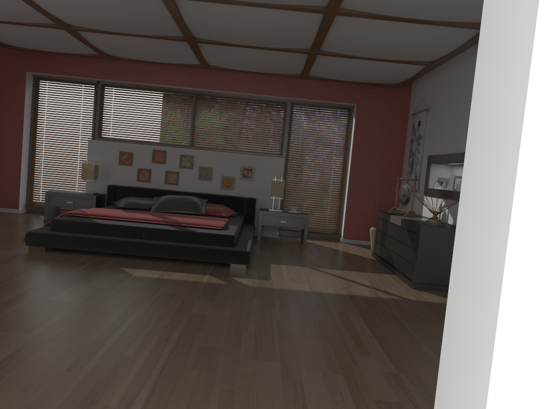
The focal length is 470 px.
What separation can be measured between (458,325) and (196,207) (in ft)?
18.1

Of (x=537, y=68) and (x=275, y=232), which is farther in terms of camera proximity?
(x=275, y=232)

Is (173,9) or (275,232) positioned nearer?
(173,9)

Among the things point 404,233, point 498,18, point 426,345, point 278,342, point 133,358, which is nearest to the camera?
point 498,18

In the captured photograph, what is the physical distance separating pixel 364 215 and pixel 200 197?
2492 mm

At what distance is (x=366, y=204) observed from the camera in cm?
717

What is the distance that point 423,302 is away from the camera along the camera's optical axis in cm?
403

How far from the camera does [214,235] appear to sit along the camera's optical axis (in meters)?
4.76

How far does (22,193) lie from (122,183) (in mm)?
1584

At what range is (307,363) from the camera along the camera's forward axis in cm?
250

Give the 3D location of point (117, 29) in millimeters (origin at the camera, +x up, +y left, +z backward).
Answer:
(1869, 1648, -5030)

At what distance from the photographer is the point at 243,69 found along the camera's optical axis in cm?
656

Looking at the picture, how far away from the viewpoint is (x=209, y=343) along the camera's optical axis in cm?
265

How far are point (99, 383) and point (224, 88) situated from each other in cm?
554

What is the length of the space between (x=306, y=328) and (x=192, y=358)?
894 mm

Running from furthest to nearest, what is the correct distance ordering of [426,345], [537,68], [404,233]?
[404,233] > [426,345] > [537,68]

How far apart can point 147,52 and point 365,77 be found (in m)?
2.82

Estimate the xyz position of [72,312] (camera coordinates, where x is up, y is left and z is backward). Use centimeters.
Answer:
(-67, 125, -294)

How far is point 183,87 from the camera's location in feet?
23.0

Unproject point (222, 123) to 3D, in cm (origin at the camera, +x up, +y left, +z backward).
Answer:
(124, 77, -722)

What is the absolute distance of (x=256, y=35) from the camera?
15.5 ft

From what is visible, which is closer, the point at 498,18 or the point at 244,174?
the point at 498,18

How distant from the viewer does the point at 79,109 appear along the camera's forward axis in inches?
282
